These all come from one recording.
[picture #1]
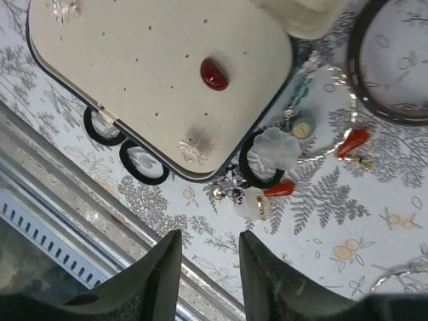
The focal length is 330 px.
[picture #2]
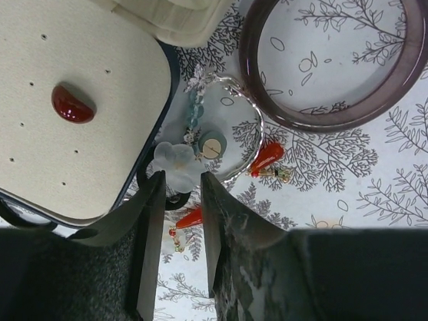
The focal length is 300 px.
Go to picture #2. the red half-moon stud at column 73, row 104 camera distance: 0.12 m
